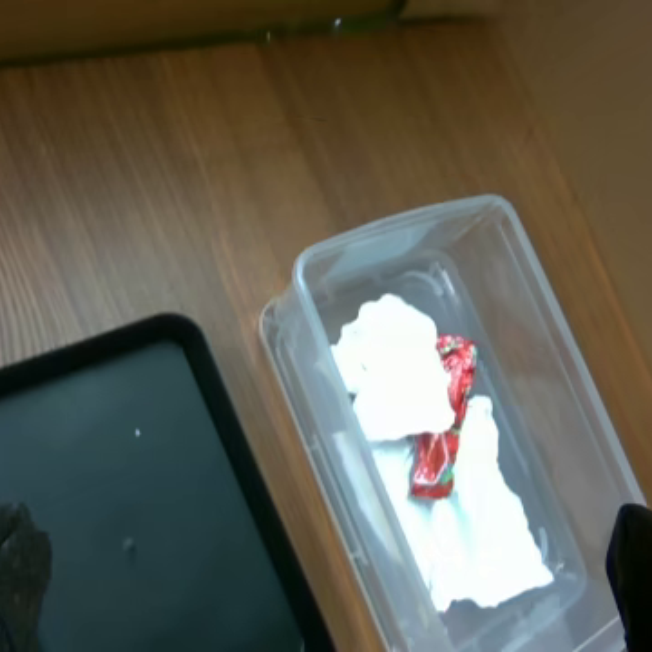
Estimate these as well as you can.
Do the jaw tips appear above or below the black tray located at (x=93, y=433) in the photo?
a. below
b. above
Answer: a
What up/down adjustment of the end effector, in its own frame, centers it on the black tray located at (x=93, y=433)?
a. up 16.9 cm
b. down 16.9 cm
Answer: b
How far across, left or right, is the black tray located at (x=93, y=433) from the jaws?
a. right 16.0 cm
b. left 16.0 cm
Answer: b
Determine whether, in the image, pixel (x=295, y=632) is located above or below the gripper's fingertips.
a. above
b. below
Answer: b
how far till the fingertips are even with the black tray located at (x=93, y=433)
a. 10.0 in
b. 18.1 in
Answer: a
